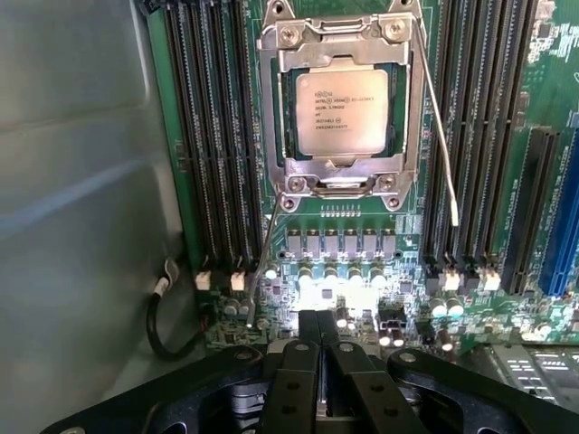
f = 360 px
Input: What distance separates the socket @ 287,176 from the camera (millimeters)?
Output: Roughly 185 millimeters.
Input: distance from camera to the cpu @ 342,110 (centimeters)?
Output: Roughly 16.9 centimeters.
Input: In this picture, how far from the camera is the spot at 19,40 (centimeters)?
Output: Roughly 10.2 centimeters.
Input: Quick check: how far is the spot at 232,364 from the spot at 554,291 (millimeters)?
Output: Roughly 189 millimeters.
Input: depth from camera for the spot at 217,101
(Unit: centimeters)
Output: Roughly 18.0 centimeters.
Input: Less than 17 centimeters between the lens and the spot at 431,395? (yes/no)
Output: Yes.
